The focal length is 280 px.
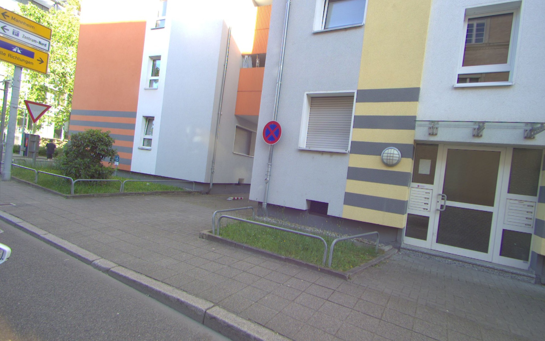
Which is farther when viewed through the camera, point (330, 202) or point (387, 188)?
point (330, 202)

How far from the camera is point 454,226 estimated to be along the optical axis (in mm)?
5646

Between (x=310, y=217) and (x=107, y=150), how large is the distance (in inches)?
282

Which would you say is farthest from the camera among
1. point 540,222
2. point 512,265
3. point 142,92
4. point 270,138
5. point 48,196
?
point 142,92

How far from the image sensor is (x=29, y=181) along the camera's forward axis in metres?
9.36

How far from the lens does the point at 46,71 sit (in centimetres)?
1001

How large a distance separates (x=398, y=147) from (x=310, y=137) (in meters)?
2.14

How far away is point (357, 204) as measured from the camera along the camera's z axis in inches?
242

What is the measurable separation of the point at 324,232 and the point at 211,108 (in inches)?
303

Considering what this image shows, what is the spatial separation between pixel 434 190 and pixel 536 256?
188cm

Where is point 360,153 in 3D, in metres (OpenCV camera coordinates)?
(1.91, -0.53, 6.19)

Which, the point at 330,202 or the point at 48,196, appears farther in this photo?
the point at 48,196

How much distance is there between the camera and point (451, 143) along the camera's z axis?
5.66 m

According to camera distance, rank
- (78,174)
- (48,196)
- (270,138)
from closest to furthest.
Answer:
(270,138) < (48,196) < (78,174)

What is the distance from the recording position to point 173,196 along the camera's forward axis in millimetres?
10468

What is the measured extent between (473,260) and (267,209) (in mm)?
4547

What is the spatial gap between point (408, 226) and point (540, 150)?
263 centimetres

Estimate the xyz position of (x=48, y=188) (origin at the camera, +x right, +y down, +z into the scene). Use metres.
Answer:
(-6.99, 0.30, 8.67)

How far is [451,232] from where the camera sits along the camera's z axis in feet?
18.5

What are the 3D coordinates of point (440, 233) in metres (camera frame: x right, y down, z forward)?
(3.41, 1.08, 5.71)

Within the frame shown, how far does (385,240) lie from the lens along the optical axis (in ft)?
19.7

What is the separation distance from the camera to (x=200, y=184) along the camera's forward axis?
480 inches

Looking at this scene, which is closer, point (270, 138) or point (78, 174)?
point (270, 138)
